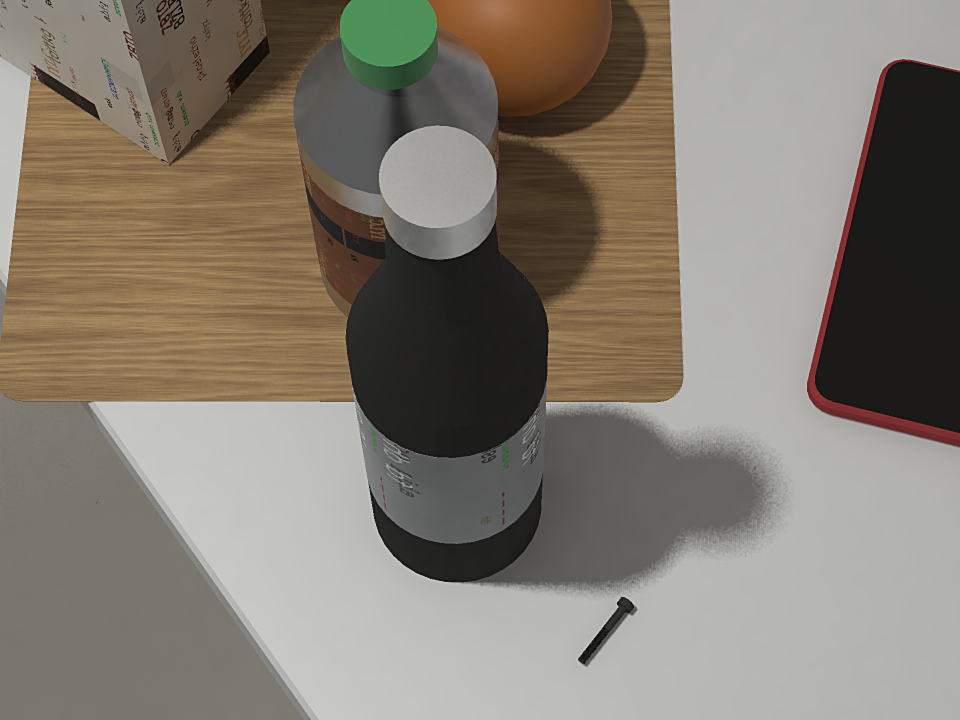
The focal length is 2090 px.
In the real scene, the bolt at pixel [607, 628] and the bottle at pixel [449, 367] are separated by 6.6 in, point to point.
In this image, the depth of the bolt at pixel [607, 628] is roughly 28.2 in.
Along the camera's viewing axis, the bottle at pixel [449, 367] is 23.1 in out.
The z-distance from the camera to the spot at pixel [930, 418] is 29.3 in.
The camera's distance to the spot at pixel [278, 480] comes out to 29.4 in.
Comparing how far the spot at pixel [386, 192] and the spot at pixel [316, 122] are from the camera, the farther is the spot at pixel [316, 122].
